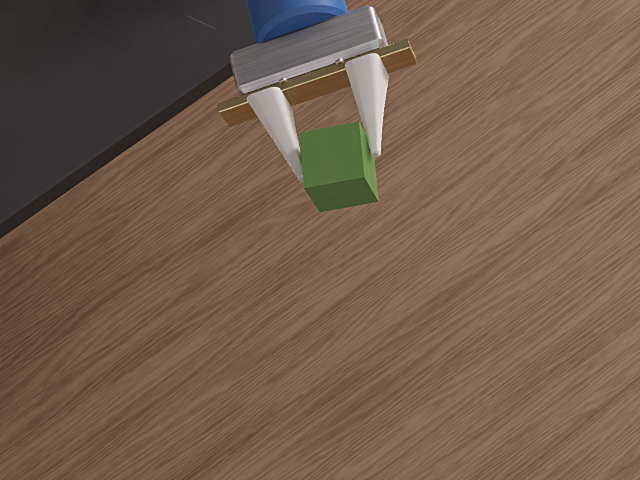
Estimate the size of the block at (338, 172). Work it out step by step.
True size: about 4.7 cm
Endpoints: (330, 127), (345, 207)
Size in the image = sqrt((345 - 330)^2 + (207 - 127)^2) = 81 px
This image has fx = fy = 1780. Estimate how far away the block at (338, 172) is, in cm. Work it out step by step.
Depth = focal length * true size / size in the image = 1780 * 4.7 / 81 = 103.3 cm
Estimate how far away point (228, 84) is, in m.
2.175
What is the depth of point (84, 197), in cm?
213.4
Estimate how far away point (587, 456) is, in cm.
204.6
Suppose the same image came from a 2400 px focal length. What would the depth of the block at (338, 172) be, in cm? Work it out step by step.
Depth = focal length * true size / size in the image = 2400 * 4.7 / 81 = 139.3 cm
